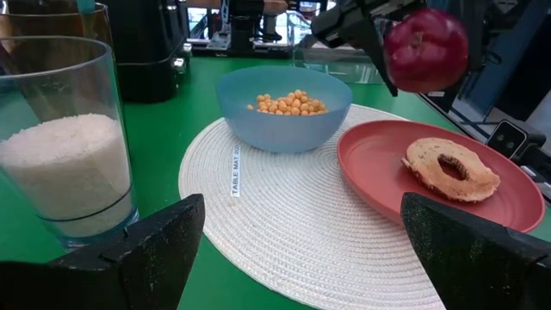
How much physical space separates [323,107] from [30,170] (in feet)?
1.074

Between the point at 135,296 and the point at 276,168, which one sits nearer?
the point at 135,296

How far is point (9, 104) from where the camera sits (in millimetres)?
139

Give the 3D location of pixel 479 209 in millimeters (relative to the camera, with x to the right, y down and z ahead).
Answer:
(202, 52, 278)

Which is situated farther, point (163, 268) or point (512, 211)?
point (512, 211)

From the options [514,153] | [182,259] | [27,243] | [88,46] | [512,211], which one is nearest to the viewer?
[182,259]

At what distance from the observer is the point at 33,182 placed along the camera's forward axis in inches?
6.62

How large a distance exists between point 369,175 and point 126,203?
0.807 feet

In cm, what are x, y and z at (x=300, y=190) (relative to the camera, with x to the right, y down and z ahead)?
(2.4, 3.5, 29.8)

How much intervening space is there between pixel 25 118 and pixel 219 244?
15.6cm

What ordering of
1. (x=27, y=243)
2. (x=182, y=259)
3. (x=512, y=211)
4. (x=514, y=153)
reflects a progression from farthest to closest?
(x=514, y=153)
(x=512, y=211)
(x=27, y=243)
(x=182, y=259)

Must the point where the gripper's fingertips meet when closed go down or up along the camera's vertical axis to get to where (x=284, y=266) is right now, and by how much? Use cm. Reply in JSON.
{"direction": "down", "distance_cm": 6.8}

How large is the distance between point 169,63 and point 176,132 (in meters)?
0.133

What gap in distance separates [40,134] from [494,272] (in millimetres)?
207

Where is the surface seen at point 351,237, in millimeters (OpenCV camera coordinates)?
(66, 72, 251)

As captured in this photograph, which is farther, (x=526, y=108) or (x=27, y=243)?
(x=526, y=108)

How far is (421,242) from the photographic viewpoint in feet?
0.306

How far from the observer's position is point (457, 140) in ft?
1.155

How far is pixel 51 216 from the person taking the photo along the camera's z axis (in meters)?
0.188

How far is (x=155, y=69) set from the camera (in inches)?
16.77

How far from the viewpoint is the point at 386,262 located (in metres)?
0.230

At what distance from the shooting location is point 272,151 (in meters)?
0.352

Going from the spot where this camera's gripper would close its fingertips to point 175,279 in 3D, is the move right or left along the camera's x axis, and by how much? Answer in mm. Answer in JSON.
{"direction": "left", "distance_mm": 41}

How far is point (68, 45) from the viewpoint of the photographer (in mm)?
193

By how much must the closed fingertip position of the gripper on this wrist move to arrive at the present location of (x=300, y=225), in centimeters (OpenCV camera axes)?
(1.1, 4.4, 14.9)

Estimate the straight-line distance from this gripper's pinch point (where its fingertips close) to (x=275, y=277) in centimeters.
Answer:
12.9

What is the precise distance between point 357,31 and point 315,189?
0.162 metres
